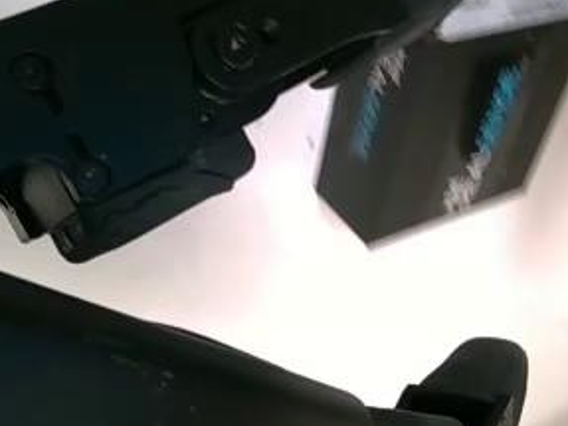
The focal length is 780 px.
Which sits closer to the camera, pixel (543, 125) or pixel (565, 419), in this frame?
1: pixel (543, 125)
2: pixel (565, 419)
1
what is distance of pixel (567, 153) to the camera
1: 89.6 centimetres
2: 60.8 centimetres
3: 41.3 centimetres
3
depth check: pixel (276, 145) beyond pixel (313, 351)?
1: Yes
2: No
2
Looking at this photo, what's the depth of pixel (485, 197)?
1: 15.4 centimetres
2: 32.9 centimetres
2
